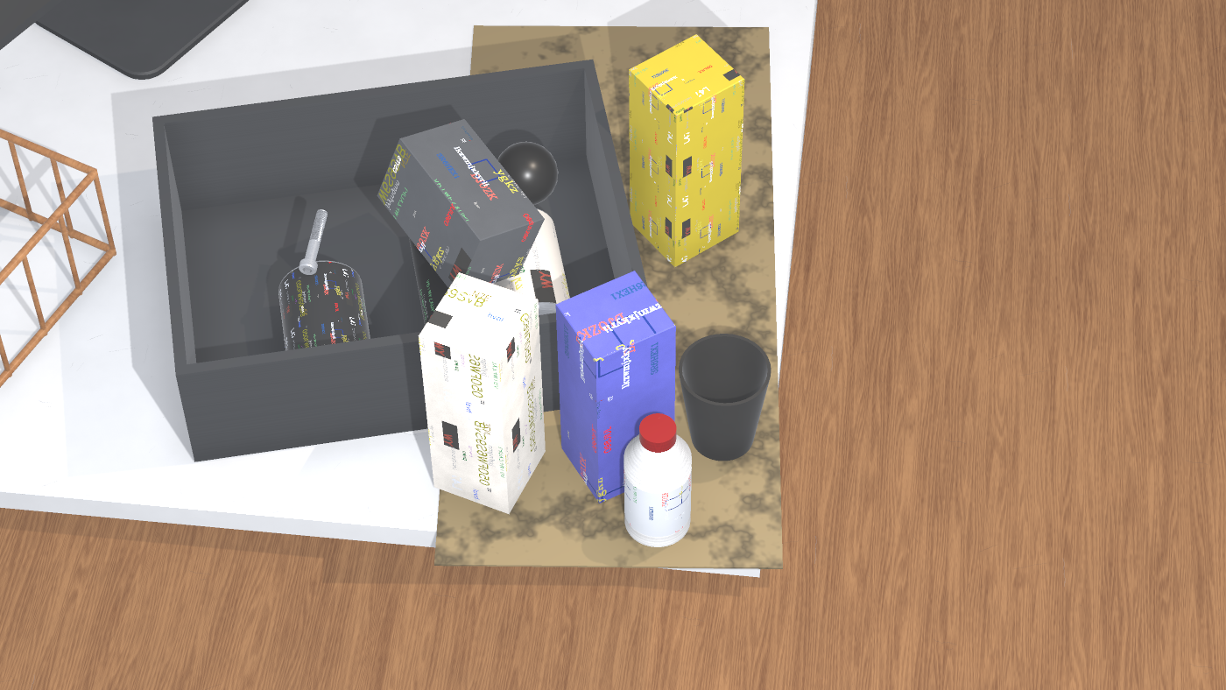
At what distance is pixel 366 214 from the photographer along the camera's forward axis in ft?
8.141

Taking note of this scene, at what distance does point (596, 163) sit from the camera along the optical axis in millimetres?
2441

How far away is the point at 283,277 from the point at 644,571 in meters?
0.896

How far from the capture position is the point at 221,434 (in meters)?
2.284

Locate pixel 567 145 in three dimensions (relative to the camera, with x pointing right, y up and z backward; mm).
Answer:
(-43, 186, -2508)

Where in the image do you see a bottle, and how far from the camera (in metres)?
(658, 483), 2.177 metres

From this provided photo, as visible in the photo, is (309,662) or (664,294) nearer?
(664,294)

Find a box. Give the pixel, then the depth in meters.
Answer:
[611,376], 2.150 meters

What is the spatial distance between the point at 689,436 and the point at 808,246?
1231 mm

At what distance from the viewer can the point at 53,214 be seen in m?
2.339

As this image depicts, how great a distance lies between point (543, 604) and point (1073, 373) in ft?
2.445

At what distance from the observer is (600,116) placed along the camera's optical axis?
239.5cm

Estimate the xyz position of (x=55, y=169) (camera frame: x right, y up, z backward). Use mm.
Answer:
(-498, 157, -2401)

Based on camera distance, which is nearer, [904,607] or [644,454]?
[644,454]

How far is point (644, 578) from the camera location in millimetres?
3190

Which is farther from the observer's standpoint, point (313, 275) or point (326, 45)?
point (326, 45)

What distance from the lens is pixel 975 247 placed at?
3513mm

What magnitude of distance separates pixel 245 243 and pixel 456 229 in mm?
281

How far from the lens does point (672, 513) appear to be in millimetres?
2213
